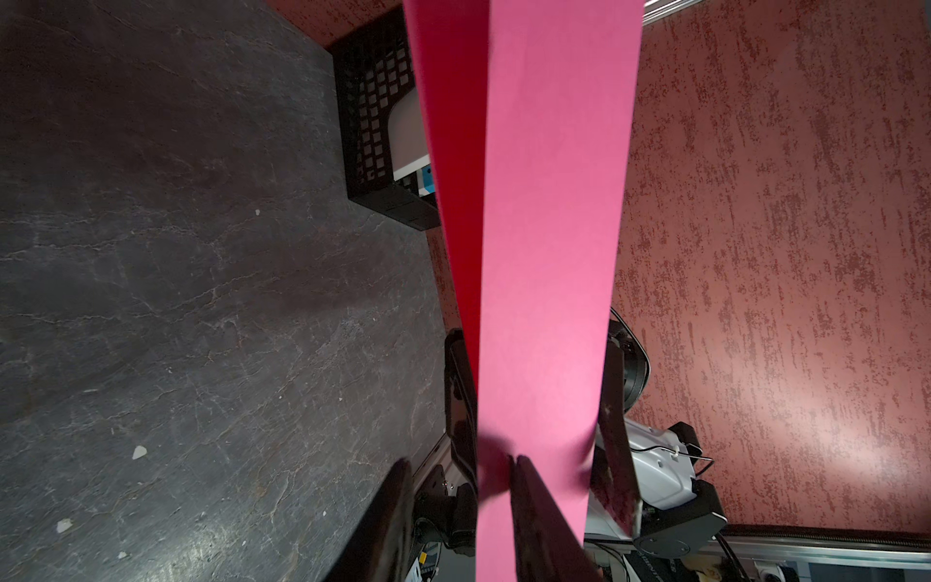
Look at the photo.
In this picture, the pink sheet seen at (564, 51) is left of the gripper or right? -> Right.
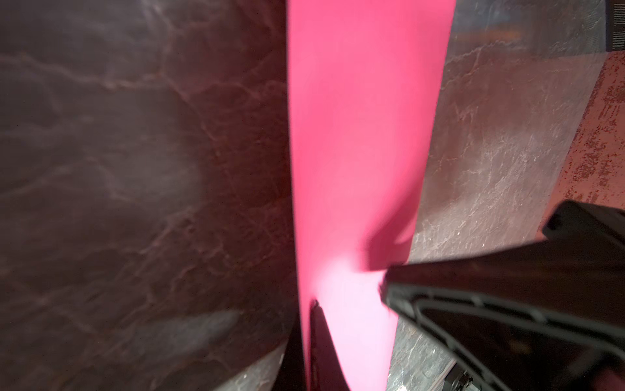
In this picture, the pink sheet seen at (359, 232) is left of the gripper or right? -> Right.
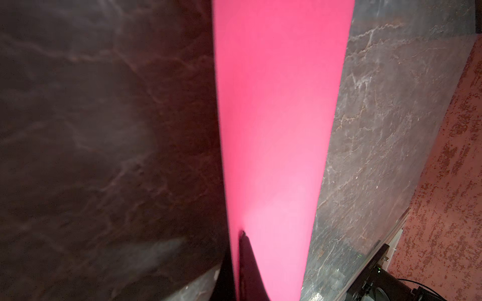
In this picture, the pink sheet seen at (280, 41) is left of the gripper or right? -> Right.
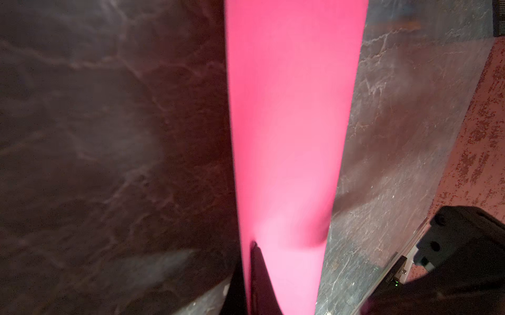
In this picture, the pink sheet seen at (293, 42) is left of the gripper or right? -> Right.
